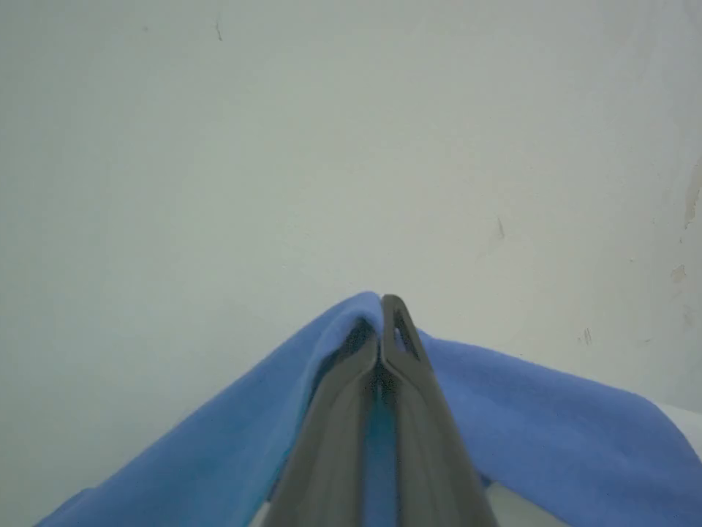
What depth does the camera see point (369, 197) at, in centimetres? 21.3 centimetres
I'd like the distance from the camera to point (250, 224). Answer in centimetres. 20.8 centimetres
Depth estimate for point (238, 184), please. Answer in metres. 0.203 metres
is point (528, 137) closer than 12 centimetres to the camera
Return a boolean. false
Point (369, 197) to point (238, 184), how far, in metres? 0.073 metres
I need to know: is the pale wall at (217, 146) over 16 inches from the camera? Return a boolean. false
